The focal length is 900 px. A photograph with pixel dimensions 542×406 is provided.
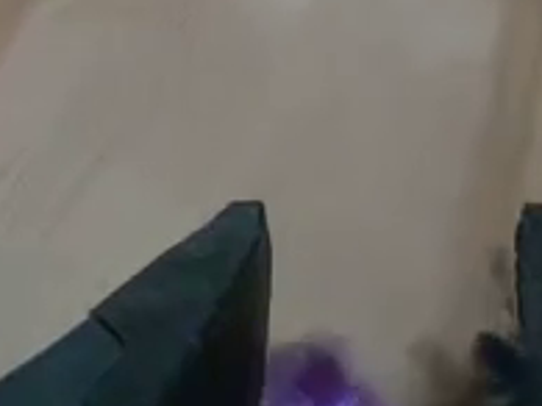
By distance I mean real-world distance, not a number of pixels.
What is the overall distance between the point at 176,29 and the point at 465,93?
0.05m

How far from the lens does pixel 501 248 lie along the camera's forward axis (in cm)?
14.1

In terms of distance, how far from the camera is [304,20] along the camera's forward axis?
159mm

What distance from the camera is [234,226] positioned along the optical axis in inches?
3.88

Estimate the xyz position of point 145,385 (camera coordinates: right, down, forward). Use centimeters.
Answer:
(-0.9, 1.3, 6.6)

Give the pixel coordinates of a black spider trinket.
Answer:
(515, 379)

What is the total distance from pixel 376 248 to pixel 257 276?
5.0 centimetres

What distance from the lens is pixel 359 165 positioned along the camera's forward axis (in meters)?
0.14

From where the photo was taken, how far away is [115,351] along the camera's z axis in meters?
0.07

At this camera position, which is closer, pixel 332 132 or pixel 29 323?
pixel 29 323

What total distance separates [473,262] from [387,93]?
0.03 m

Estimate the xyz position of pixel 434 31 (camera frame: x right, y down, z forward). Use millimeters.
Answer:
(30, -31, 161)

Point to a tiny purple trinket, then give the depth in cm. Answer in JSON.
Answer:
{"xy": [321, 404], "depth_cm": 12.5}

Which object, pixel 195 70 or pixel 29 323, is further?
pixel 195 70

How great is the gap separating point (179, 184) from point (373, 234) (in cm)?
3.1

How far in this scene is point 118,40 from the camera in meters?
0.15

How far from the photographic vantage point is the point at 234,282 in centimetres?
8.3

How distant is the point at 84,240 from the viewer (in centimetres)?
13.3
